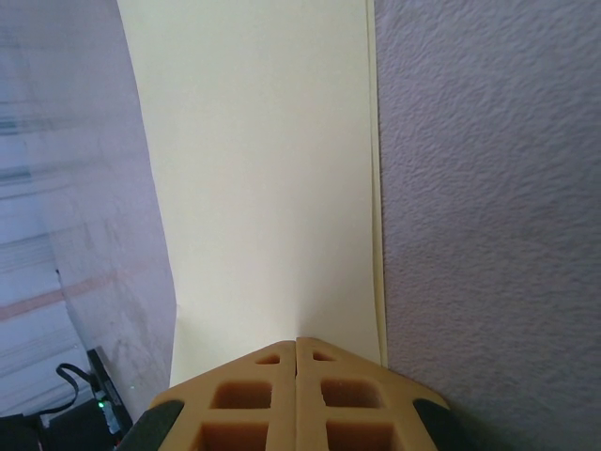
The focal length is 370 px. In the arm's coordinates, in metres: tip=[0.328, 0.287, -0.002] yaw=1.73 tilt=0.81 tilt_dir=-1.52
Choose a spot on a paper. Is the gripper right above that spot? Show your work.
Paper: at (257, 88)
Spot straight below the gripper: (302, 355)
Offset right in the image ≈ -0.013 m
Offset up in the image ≈ 0.064 m
Image right, in the arm's axes = (cos(yaw), sin(yaw)) = (cos(1.73), sin(1.73)) = (-0.159, 0.987)
Image up, in the arm's axes = (-sin(yaw), cos(yaw)) = (-0.987, -0.159)
Move = offset right · image right + offset up · image up = -0.013 · (-0.159, 0.987) + 0.064 · (-0.987, -0.159) = (-0.061, -0.023) m
Goal = tip + move = (0.328, 0.287) + (-0.061, -0.023) = (0.267, 0.264) m
Length of the move = √((-0.061)² + (-0.023)²) = 0.065 m
Lined up (within 0.02 m)? 0.065 ≥ 0.02, so no
